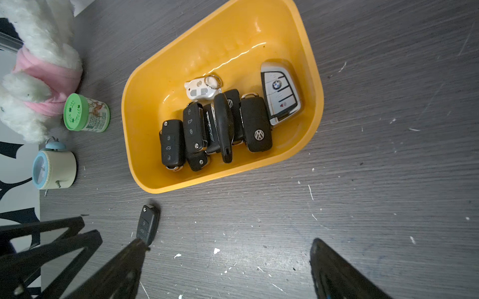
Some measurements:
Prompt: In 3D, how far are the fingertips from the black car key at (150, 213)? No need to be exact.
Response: 10 in

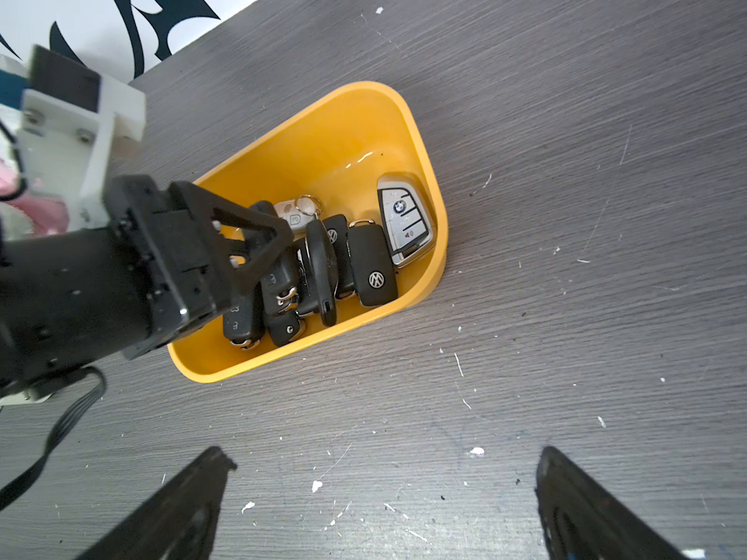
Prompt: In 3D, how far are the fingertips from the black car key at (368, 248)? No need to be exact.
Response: 7 in

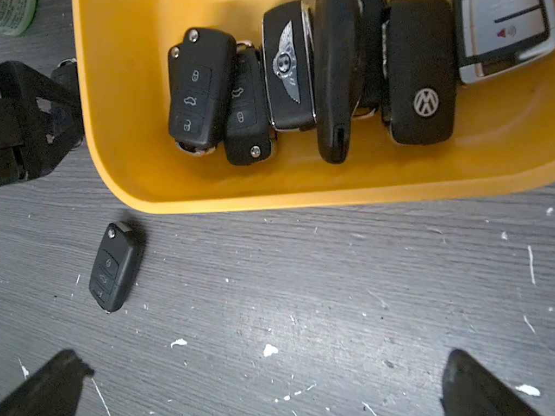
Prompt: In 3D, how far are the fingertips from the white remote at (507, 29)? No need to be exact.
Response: 6 in

